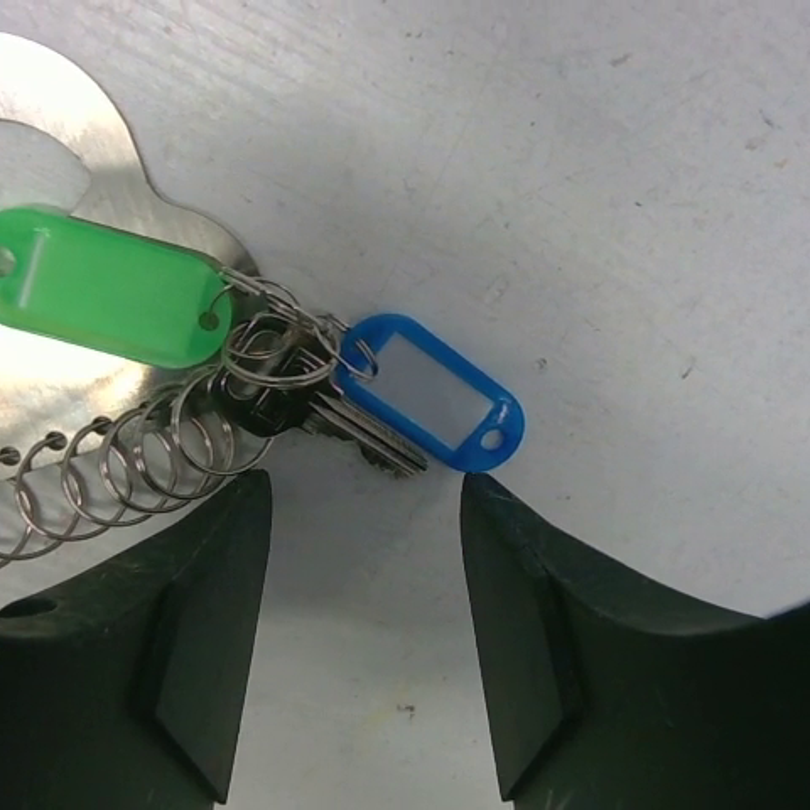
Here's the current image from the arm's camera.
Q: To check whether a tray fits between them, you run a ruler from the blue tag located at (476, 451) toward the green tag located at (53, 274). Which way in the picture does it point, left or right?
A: left
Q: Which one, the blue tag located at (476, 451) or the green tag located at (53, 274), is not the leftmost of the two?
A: the blue tag
